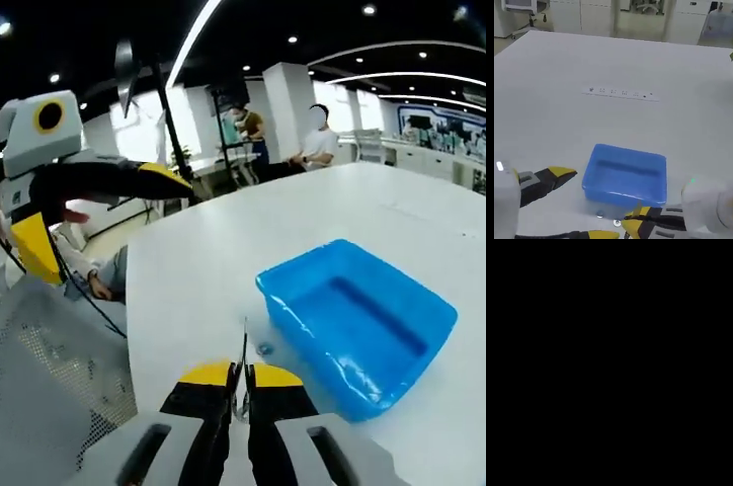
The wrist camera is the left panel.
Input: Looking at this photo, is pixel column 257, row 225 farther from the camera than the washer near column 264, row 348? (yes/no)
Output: yes
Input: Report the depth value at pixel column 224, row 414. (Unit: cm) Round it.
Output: About 5 cm from the camera.
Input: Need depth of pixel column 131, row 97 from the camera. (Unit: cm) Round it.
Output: Depth: 62 cm.
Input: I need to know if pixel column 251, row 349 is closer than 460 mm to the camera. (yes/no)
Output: yes
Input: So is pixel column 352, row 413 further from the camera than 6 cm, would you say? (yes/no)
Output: yes
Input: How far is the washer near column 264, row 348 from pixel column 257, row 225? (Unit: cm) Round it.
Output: About 30 cm, straight-line.
